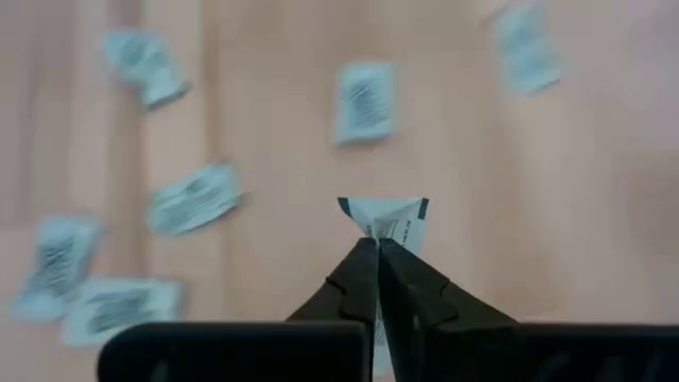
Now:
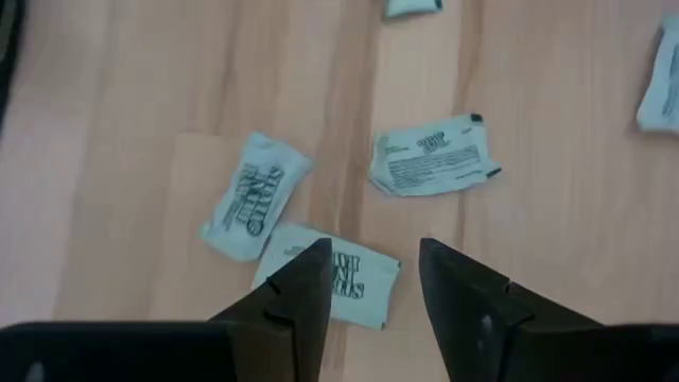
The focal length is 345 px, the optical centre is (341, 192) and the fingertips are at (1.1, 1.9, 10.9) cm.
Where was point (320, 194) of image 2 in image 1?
[114, 249]
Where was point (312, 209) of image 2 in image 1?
[109, 261]
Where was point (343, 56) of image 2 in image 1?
[119, 141]
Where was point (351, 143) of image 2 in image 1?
[132, 205]
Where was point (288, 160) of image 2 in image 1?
[80, 228]
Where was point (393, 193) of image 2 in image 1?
[171, 232]
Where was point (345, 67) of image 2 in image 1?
[121, 148]
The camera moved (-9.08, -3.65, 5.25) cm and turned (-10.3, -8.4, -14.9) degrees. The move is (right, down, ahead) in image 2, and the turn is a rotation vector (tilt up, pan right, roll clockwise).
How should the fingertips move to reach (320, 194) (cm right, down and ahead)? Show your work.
Same point in image 1: (114, 249)
Lens distortion: small
Corrected for the turn = (114, 249) rotated by (10.3, 8.4, 14.9) degrees = (181, 136)
Shift in x = 181 − 320 = -139 px
Pixels from centre = 181 − 341 = -160 px
Depth = (focal length × move right − pixels from centre × move ahead) ÷ shift = (345 × (-9.08) − (-160) × 5.25) ÷ (-139) = (-3132.6 − (-840)) ÷ (-139) = -2292.6 ÷ (-139) = 16.5 cm
Right of the camera = (x − centre x) × depth ÷ focal length = (320 − 341) × 16.5 ÷ 345 = -1.0 cm
Down from the camera = (y − centre y) × depth ÷ focal length = (194 − 192) × 16.5 ÷ 345 = 0.1 cm
From the fingertips = (right, down, depth) − fingertips = (-1.0, 0.1, 16.5) − (1.1, 1.9, 10.9) = (-2.1, -1.8, 5.6) cm
Between the fingers? no
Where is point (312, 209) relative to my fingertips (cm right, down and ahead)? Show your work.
Same point in image 1: (109, 261)
Lens distortion: small
Corrected for the turn = (109, 261) rotated by (10.3, 8.4, 14.9) degrees = (176, 146)
Shift in x = 176 − 312 = -136 px
Pixels from centre = 176 − 341 = -165 px
Depth = (focal length × move right − pixels from centre × move ahead) ÷ shift = (345 × (-9.08) − (-165) × 5.25) ÷ (-136) = (-3132.6 − (-866.25)) ÷ (-136) = -2266.35 ÷ (-136) = 16.7 cm
Right of the camera = (x − centre x) × depth ÷ focal length = (312 − 341) × 16.7 ÷ 345 = -1.4 cm
Down from the camera = (y − centre y) × depth ÷ focal length = (209 − 192) × 16.7 ÷ 345 = 0.8 cm
From the fingertips = (right, down, depth) − fingertips = (-1.4, 0.8, 16.7) − (1.1, 1.9, 10.9) = (-2.5, -1.1, 5.8) cm
Between the fingers? no
